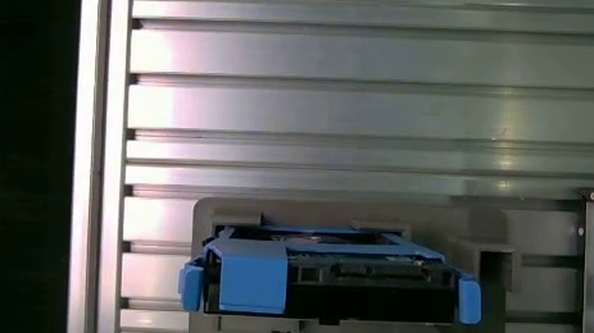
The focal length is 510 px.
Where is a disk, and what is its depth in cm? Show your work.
Location: (330, 277)
Edges: (189, 261), (479, 283)
Span in the image = sqrt((479 - 189)^2 + (283 - 261)^2) = 291 px
Real span: about 11.4 cm
Distance from the camera = focal length * real span / span in the image = 510 * 11.4 / 291 = 20.0 cm
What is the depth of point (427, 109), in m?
0.357
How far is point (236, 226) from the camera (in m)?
0.316
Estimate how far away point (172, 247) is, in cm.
35.6
